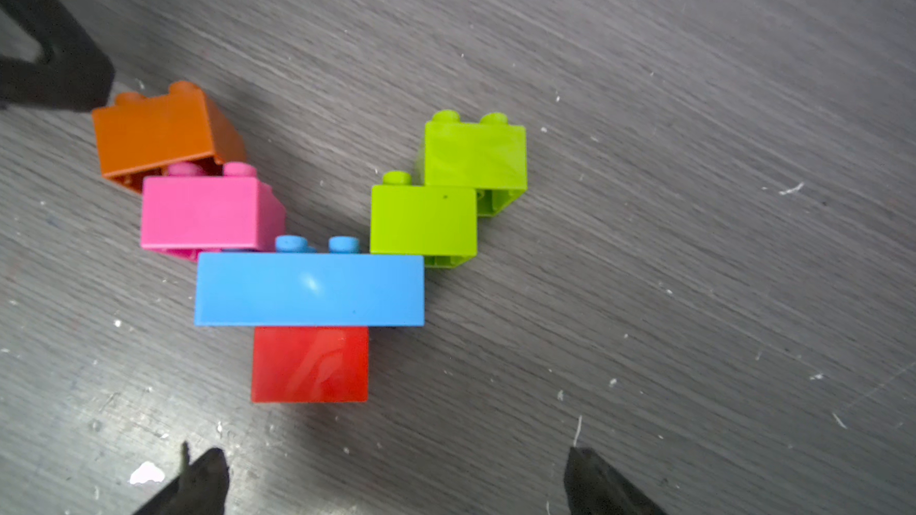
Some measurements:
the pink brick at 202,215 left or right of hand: left
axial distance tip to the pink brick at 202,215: 2.9 cm
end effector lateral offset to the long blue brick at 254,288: left 4.4 cm
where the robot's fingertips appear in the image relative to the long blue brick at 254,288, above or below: below
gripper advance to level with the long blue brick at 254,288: 2.0 cm
